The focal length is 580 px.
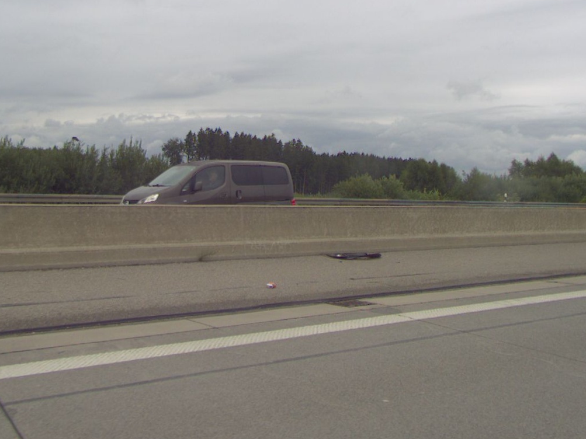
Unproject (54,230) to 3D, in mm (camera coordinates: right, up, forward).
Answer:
(-3448, -169, 7911)

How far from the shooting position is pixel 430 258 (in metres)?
11.7

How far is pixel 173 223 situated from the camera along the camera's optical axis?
920 cm

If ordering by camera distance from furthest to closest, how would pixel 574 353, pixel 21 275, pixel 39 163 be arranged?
pixel 39 163
pixel 21 275
pixel 574 353

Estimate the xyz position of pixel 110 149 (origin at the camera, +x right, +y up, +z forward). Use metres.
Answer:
(-17.12, 6.33, 52.01)

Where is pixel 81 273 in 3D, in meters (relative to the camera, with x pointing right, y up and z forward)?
(-2.92, -0.73, 7.66)

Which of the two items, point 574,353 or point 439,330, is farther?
point 439,330

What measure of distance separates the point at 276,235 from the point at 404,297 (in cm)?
302

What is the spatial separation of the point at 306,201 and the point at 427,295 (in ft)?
10.7

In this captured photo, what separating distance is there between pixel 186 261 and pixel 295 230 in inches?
101

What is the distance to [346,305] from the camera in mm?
7576

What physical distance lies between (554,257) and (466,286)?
4.93 meters

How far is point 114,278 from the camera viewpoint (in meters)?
7.59

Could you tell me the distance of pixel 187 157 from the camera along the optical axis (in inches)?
2235

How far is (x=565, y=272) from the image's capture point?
1216 centimetres

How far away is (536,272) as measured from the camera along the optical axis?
1180 cm

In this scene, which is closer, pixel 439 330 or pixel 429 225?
pixel 439 330

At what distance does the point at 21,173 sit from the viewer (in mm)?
42690

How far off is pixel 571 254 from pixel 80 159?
45433 millimetres

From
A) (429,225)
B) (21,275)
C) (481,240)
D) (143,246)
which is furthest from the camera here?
(481,240)

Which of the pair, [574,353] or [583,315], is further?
[583,315]

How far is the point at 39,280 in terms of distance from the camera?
716 centimetres

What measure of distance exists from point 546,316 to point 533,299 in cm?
121
